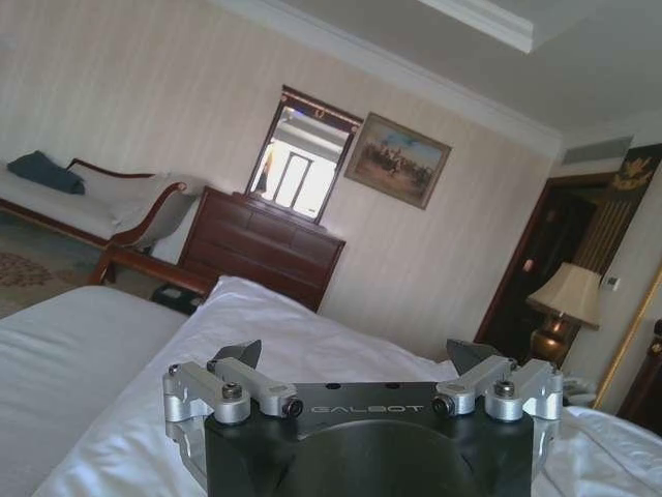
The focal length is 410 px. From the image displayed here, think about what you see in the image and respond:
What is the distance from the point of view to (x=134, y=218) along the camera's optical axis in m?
2.838

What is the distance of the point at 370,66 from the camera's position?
3.491 m

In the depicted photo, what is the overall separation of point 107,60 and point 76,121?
56.5cm

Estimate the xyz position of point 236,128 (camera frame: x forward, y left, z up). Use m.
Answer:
(3.477, 0.832, 1.079)

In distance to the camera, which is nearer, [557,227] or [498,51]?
[498,51]

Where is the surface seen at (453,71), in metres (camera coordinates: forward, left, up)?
(3.325, -0.982, 1.502)

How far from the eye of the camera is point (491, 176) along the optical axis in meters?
3.699

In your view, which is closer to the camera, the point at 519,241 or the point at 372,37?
the point at 372,37

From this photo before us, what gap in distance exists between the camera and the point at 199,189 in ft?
9.842

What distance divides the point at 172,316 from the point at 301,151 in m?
2.263

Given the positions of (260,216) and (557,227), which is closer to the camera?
(260,216)

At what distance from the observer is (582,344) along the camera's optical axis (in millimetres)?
2594

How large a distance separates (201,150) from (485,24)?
7.726 feet

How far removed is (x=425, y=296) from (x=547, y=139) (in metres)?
1.811

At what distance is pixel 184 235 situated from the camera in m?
3.500

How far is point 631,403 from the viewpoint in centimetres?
206.2

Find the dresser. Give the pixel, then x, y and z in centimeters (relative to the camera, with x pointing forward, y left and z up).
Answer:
(263,250), at (318.0, 54.8, 4.0)

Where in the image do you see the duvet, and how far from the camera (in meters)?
(300,347), 1.266 meters

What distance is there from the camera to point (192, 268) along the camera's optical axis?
10.377 feet
